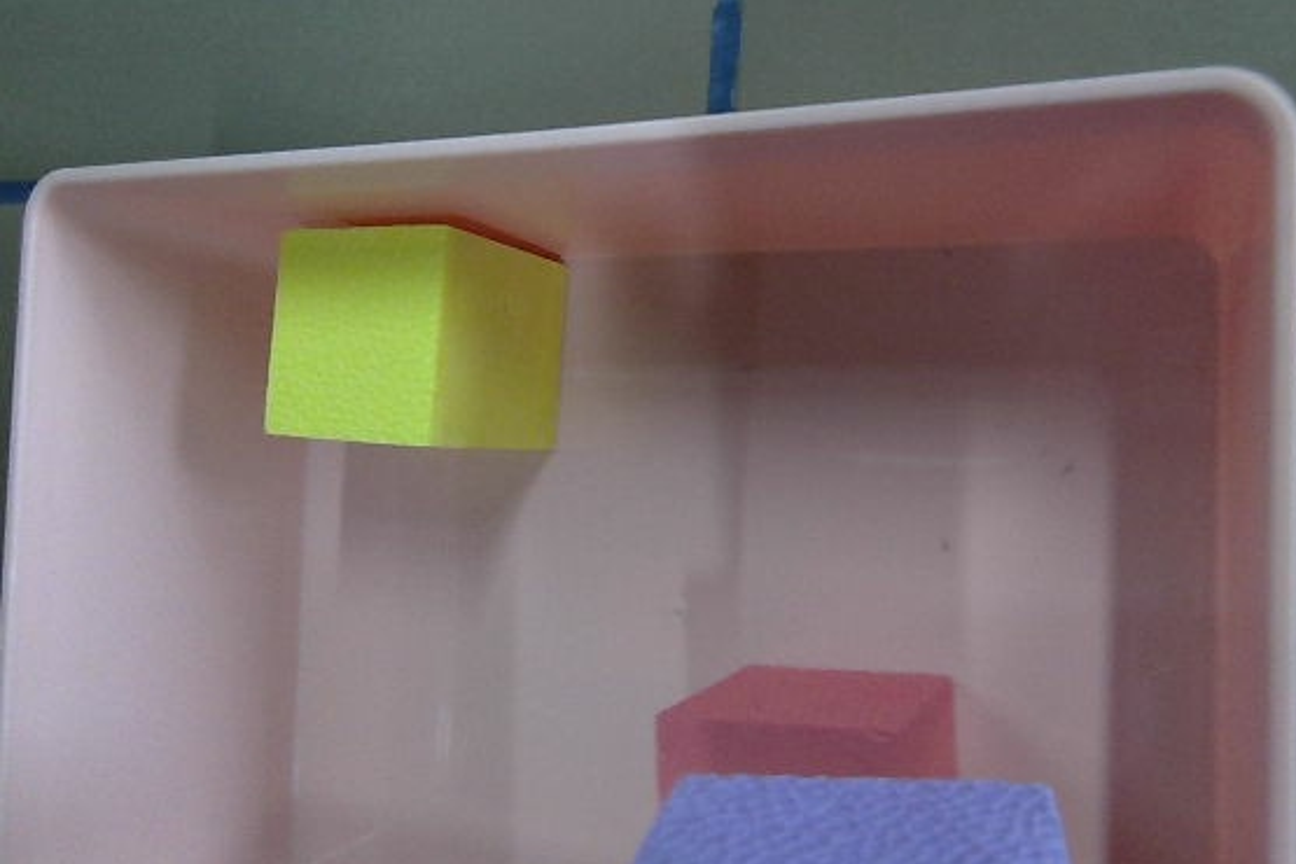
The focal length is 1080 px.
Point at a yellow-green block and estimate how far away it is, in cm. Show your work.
Pixel: (416, 330)
Endpoints: (274, 324), (561, 344)
Apparent span = sqrt((561 - 274)^2 + (344 - 324)^2) = 288 px
True span ≈ 8.4 cm
Depth = focal length * true span / apparent span = 1080 * 8.4 / 288 = 31.5 cm
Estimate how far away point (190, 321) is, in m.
0.353
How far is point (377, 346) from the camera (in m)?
0.303
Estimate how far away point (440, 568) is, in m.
0.366
